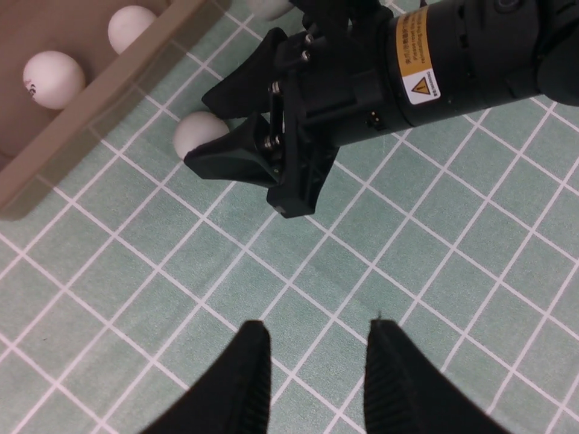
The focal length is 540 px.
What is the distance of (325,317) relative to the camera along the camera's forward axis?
36.6 centimetres

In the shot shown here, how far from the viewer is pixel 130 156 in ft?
1.292

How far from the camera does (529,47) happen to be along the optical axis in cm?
22.3

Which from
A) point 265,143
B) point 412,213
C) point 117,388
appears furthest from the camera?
point 412,213

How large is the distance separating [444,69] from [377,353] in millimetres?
177

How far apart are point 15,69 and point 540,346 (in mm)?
422

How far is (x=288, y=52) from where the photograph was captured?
265 mm

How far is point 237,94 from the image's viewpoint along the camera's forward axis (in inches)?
12.61

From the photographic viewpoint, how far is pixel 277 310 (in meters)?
0.365

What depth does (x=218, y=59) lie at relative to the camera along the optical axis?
42.4 cm

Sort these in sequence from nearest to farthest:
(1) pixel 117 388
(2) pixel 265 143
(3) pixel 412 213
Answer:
1. (2) pixel 265 143
2. (1) pixel 117 388
3. (3) pixel 412 213

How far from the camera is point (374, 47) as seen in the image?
0.249 meters

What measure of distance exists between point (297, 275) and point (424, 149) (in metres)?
0.139

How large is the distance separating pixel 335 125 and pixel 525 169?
21.5 centimetres

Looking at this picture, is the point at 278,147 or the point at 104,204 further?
the point at 104,204

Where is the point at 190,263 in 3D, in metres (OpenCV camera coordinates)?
(-0.067, 0.032, 0.372)

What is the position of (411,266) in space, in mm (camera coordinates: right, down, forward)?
(86, 35, 381)

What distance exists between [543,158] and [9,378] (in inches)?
15.85

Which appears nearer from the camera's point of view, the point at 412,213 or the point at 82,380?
the point at 82,380

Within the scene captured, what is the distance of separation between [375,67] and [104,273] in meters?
0.227

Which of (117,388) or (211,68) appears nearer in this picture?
(117,388)

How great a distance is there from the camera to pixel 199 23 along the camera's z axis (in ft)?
1.359

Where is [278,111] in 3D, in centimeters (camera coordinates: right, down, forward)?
(-0.5, -5.4, 27.9)
